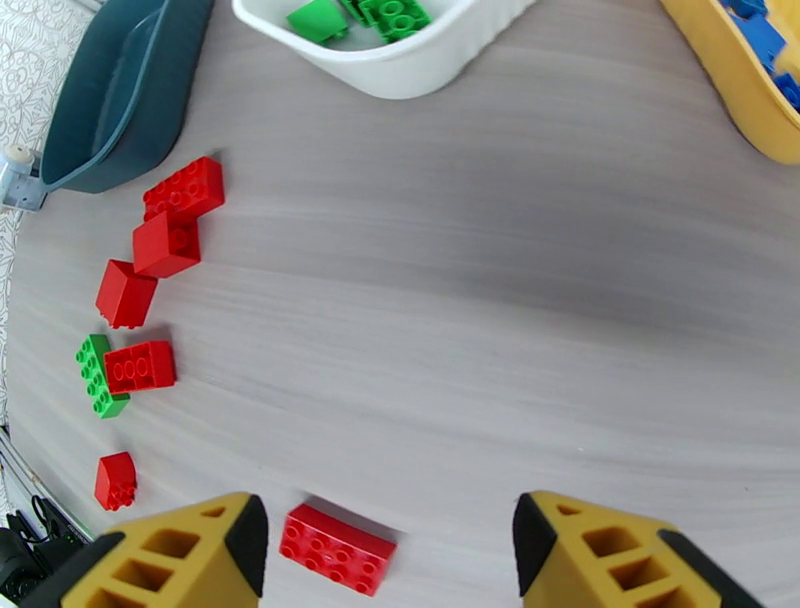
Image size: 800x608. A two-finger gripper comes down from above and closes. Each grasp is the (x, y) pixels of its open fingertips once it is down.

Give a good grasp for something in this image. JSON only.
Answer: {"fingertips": [[120, 338], [138, 407]]}

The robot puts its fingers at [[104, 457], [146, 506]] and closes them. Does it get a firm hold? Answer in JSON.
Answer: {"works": true}

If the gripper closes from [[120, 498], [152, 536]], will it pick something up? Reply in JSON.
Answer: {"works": false, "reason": "finger_hits_object"}

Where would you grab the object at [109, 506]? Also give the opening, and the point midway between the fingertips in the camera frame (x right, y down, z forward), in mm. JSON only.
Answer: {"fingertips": [[121, 444], [126, 514]], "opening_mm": 69, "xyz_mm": [-229, 144, 270]}

